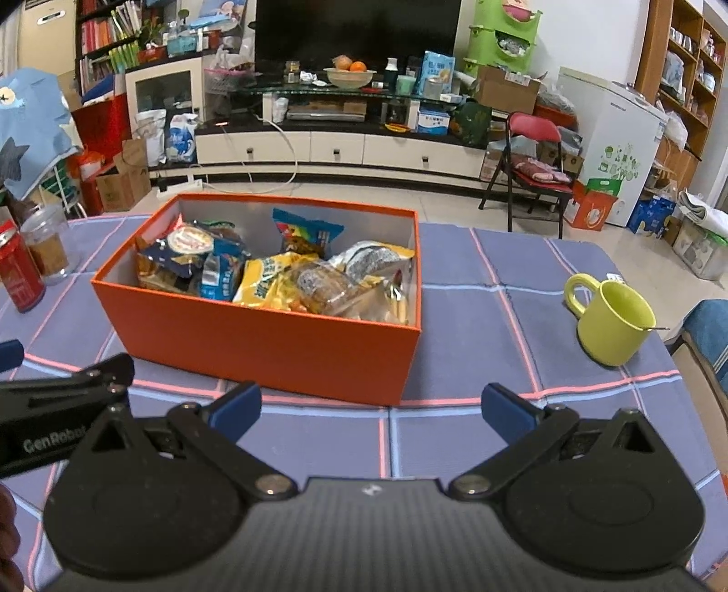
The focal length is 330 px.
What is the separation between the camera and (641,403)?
30.3 cm

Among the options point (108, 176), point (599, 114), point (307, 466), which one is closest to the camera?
point (307, 466)

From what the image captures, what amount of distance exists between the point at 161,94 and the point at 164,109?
0.107 metres

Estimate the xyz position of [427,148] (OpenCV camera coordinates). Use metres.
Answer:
(0.233, -0.692, 1.404)

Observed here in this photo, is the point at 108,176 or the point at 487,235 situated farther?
the point at 108,176

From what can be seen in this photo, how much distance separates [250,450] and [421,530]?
238mm

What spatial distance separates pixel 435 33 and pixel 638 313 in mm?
1603

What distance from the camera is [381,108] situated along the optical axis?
1454 mm

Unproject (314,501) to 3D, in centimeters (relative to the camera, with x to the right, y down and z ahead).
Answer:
(-1.1, 3.5, 5.1)

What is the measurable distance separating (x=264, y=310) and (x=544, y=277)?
409mm

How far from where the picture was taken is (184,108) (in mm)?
1289

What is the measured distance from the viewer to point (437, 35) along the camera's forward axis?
125.2 centimetres

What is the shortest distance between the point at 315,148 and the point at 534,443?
5.013 ft

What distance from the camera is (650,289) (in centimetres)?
125.0

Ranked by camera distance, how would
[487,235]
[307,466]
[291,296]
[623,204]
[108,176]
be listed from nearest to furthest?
[307,466] < [291,296] < [487,235] < [108,176] < [623,204]

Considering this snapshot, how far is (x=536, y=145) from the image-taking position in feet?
4.566

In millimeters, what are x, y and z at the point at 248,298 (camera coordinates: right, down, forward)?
(-106, -4, 271)

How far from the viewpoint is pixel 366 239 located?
0.363 m

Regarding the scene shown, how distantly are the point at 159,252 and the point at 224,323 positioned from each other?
105 millimetres

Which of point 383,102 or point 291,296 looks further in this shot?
point 383,102

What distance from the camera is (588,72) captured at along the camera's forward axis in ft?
4.845

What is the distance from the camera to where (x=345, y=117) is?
4.501 feet

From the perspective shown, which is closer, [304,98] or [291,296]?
[291,296]
